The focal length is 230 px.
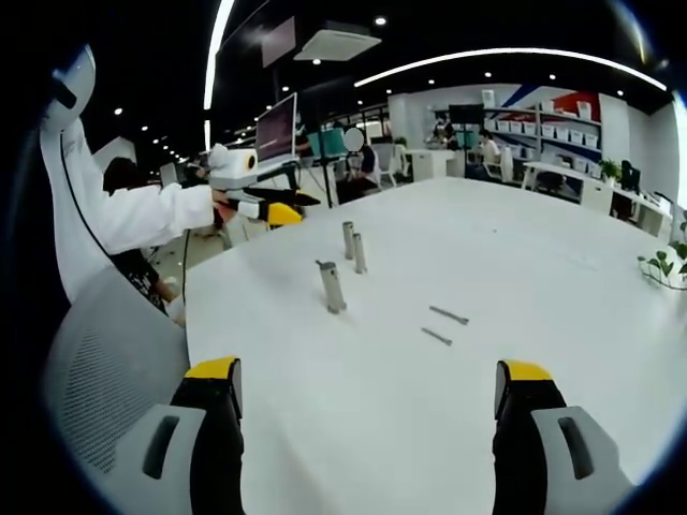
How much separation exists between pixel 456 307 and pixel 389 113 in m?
6.046

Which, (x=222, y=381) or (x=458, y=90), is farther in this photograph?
(x=458, y=90)

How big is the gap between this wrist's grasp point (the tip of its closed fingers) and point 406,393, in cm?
8.3

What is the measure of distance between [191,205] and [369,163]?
221.0 cm

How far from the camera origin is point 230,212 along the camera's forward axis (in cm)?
32.3

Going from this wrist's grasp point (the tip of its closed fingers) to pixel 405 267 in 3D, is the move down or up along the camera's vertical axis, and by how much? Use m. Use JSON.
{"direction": "up", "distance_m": 0.055}

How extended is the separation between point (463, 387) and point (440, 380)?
2.3 cm

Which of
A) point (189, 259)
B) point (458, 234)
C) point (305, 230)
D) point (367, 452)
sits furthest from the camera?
point (189, 259)

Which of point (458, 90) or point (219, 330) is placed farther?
point (458, 90)

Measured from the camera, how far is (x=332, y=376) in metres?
0.204

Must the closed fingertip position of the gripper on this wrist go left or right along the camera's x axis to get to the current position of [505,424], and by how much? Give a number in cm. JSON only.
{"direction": "right", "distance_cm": 7.2}

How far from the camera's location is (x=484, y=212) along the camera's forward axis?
54.4 cm

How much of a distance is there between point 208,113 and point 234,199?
4.931 meters

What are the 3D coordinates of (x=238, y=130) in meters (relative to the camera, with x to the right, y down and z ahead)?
(-2.666, -2.993, 3.998)

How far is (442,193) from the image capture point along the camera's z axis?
746 mm

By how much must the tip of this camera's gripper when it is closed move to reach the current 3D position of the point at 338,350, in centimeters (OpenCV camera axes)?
(-2.4, 3.1, 10.7)

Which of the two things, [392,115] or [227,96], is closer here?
[227,96]

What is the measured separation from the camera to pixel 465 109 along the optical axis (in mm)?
2845

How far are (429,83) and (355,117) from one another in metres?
2.152

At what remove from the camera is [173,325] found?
26.1cm

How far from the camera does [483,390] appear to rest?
160mm

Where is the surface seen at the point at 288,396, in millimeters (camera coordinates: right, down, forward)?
(-66, 127, 184)

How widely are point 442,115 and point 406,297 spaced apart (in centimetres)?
582.1

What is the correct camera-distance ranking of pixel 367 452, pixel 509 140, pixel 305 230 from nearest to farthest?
pixel 367 452
pixel 305 230
pixel 509 140

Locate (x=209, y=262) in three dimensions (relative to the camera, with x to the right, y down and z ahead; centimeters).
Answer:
(-37.3, -0.3, 49.3)

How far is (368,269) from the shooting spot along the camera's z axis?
1.207ft

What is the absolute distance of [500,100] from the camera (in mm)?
3301
